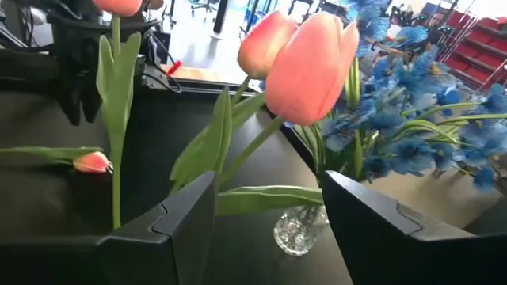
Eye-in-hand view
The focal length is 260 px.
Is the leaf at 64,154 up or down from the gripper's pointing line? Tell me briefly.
Move the gripper down.
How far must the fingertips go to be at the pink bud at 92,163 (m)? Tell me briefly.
Approximately 0.373 metres.
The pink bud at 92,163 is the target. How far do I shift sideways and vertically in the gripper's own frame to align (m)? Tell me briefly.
You'd move 0.252 metres to the left and 0.112 metres down.
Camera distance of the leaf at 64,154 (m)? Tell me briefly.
0.377 metres, roughly.
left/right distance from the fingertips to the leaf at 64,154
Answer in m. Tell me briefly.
0.288 metres to the left, roughly.
